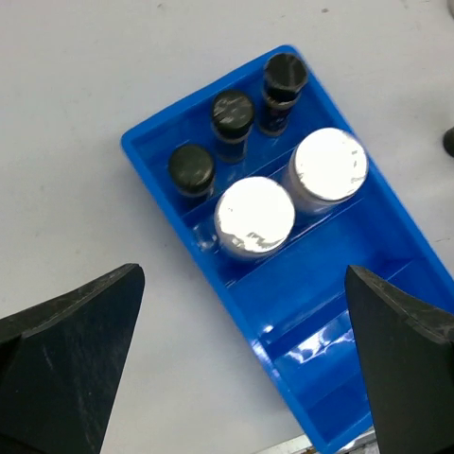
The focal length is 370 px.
How far is the silver-lidded jar near column 255, row 210 beyond where the jaws currently end, along the gripper axis? No need to be exact. Answer in a sentence.
Answer: The approach depth from the fingertips to the silver-lidded jar near column 255, row 210 is about 103 millimetres.
Could you tell me how far to the left or right the blue tray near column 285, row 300 is from the fingers? No need to be exact. Answer in a sentence.
Answer: The left-right offset of the blue tray with respect to the end effector is 37 millimetres to the right.
Quick one: lateral offset from the jaws to the silver-lidded jar near column 255, row 210? No need to be exact. Answer in a sentence.
Answer: Relative to the jaws, the side-to-side position of the silver-lidded jar near column 255, row 210 is 5 millimetres to the right.
Is it a move to the right to line the TCP up with the black-capped jar near column 232, row 113?
Answer: no
fingertips to the blue tray, forward component along the gripper's pointing direction only? No need to be exact. Answer in a sentence.
Answer: The blue tray lies ahead of the gripper tips, along the gripper axis, by 123 millimetres.
